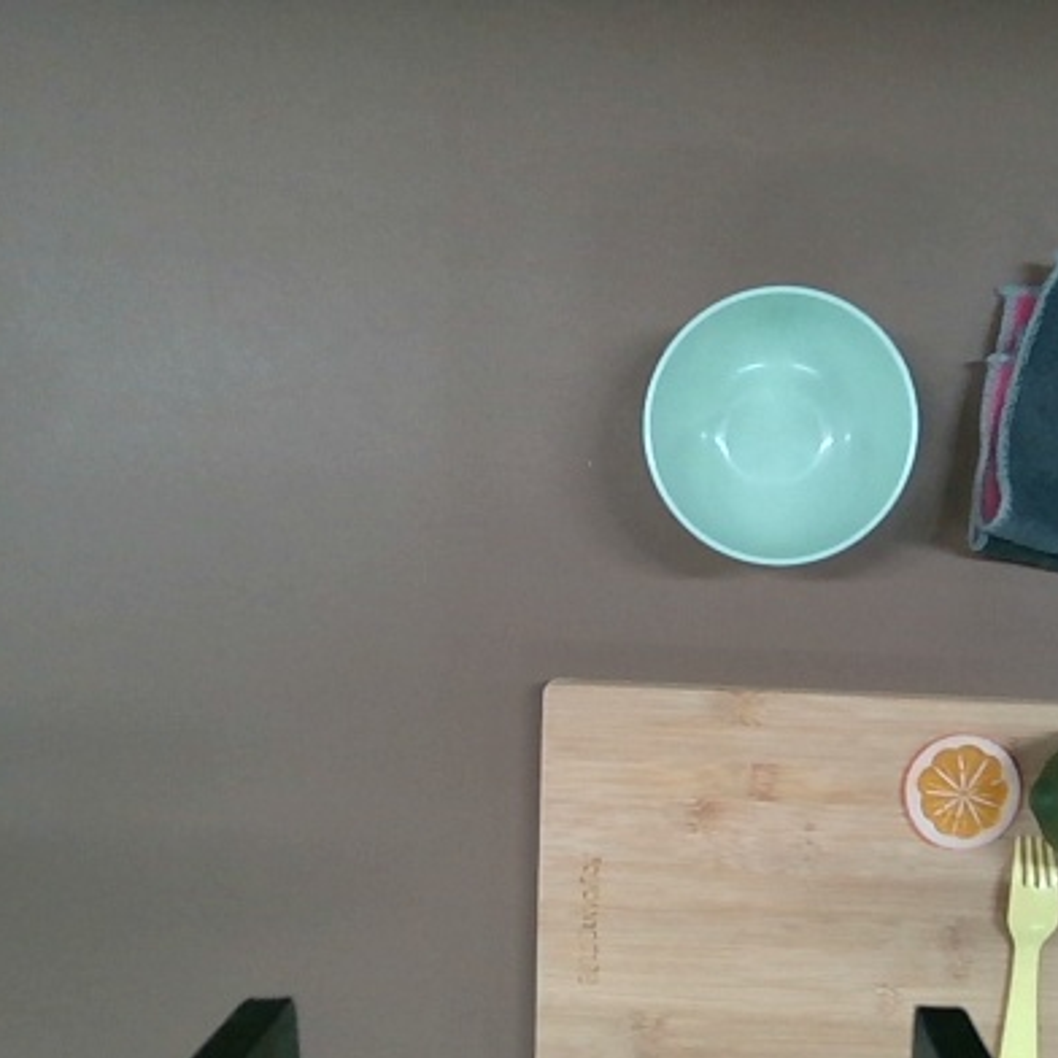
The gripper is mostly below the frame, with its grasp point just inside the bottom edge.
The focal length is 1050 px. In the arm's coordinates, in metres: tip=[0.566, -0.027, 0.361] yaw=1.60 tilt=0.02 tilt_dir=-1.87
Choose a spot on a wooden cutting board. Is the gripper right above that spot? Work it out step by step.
Wooden cutting board: at (751, 919)
Going straight down, the gripper lands at: (671, 695)
Gap right in the image ≈ 0.040 m
Gap up in the image ≈ -0.114 m
Image right, in the arm's axes = (cos(yaw), sin(yaw)) = (cos(1.60), sin(1.60)) = (-0.029, 1.000)
Image up, in the arm's axes = (-sin(yaw), cos(yaw)) = (-1.000, -0.029)
Move = gap right * image right + gap up * image up = 0.040 * (-0.029, 1.000) + (-0.114) * (-1.000, -0.029) = (0.113, 0.043) m
Target = tip + move = (0.566, -0.027) + (0.113, 0.043) = (0.679, 0.016) m
Length of the move = sqrt(0.113^2 + 0.043^2) = 0.121 m
Lined up (within 0.02 m)? 0.121 >= 0.02, so no
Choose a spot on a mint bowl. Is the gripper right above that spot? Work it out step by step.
Mint bowl: at (781, 398)
Going straight down, the gripper lands at: (671, 695)
Gap right in the image ≈ 0.054 m
Gap up in the image ≈ 0.142 m
Image right, in the arm's axes = (cos(yaw), sin(yaw)) = (cos(1.60), sin(1.60)) = (-0.029, 1.000)
Image up, in the arm's axes = (-sin(yaw), cos(yaw)) = (-1.000, -0.029)
Move = gap right * image right + gap up * image up = 0.054 * (-0.029, 1.000) + 0.142 * (-1.000, -0.029) = (-0.144, 0.050) m
Target = tip + move = (0.566, -0.027) + (-0.144, 0.050) = (0.422, 0.023) m
Length of the move = sqrt((-0.144)^2 + 0.050^2) = 0.152 m
Lined up (within 0.02 m)? 0.152 >= 0.02, so no
